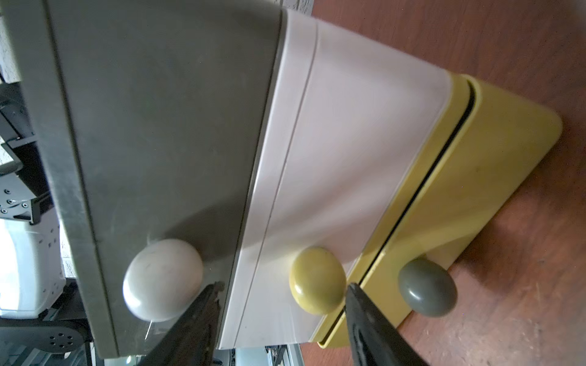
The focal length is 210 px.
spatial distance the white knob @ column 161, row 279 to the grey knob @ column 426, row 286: 5.0 inches
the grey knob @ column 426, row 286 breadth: 1.1 inches
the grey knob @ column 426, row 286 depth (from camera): 4.3 inches
